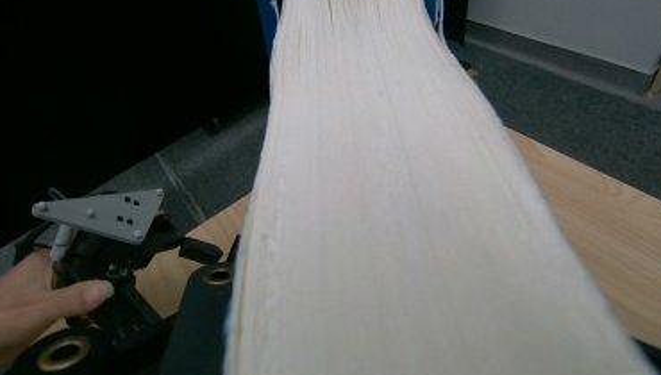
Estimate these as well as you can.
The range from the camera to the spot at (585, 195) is 40 centimetres.
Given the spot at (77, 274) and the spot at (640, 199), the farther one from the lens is the spot at (640, 199).
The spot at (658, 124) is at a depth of 121 centimetres.
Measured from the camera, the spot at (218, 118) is 162 centimetres away.
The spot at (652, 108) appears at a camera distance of 126 centimetres.
